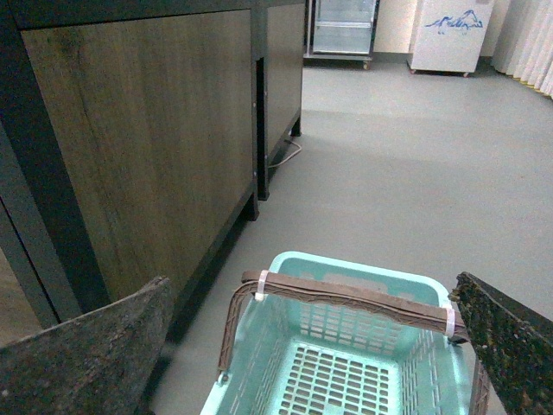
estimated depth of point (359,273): 24.2 inches
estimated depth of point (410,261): 34.1 inches
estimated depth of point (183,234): 23.2 inches
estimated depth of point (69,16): 11.7 inches
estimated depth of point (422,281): 22.2 inches
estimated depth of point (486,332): 3.4 inches
